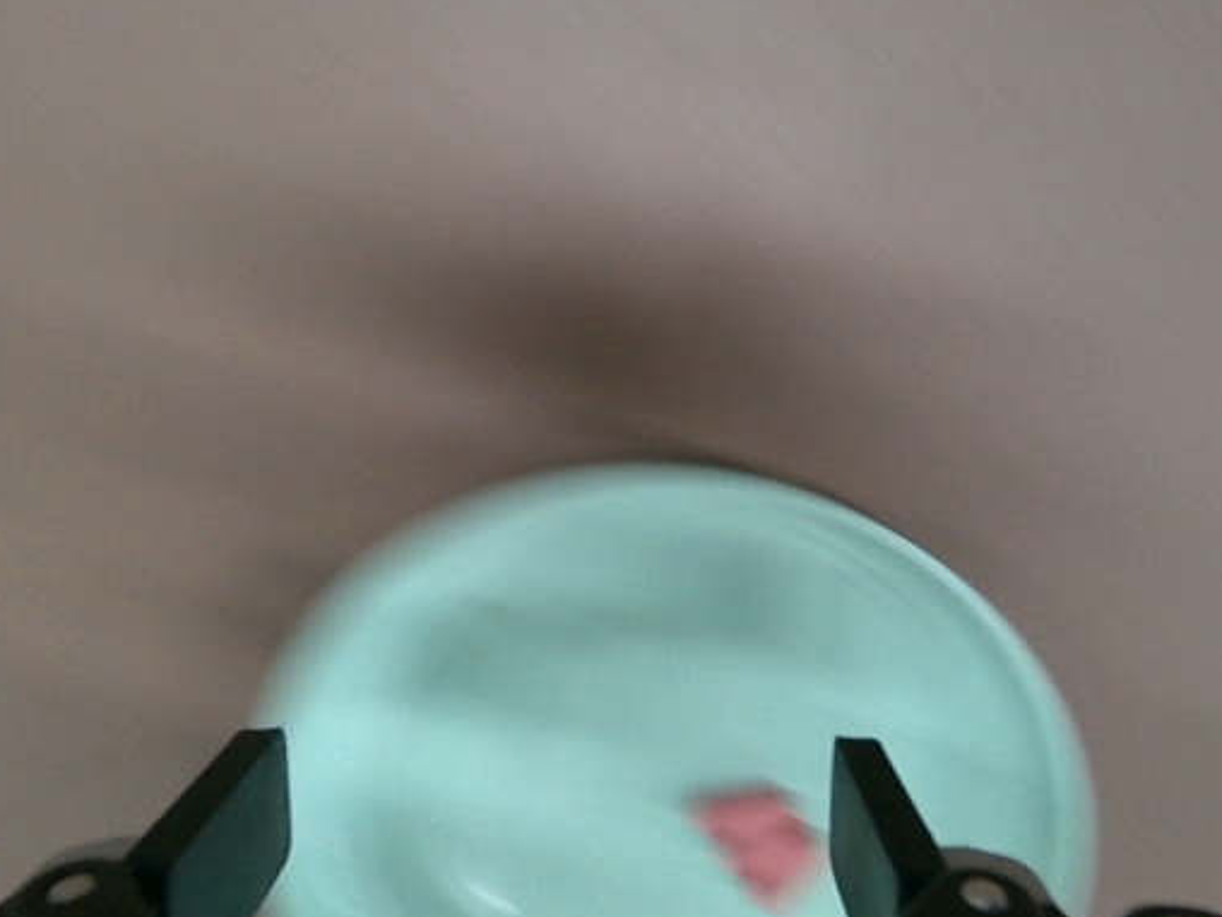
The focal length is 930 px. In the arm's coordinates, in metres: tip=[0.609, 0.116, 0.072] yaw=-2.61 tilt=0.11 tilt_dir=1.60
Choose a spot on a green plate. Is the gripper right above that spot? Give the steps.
Green plate: at (576, 631)
Spot straight below the gripper: (597, 599)
Error right in the image: about -0.006 m
Error up in the image: about -0.009 m
Image right, in the arm's axes = (cos(yaw), sin(yaw)) = (cos(-2.61), sin(-2.61)) = (-0.862, -0.507)
Image up, in the arm's axes = (-sin(yaw), cos(yaw)) = (0.507, -0.862)
Move = error right * image right + error up * image up = -0.006 * (-0.862, -0.507) + (-0.009) * (0.507, -0.862) = (0.001, 0.011) m
Goal = tip + move = (0.609, 0.116) + (0.001, 0.011) = (0.610, 0.127) m
Length of the move = sqrt(0.001^2 + 0.011^2) = 0.011 m
Lined up (within 0.02 m)? 0.011 < 0.02, so yes
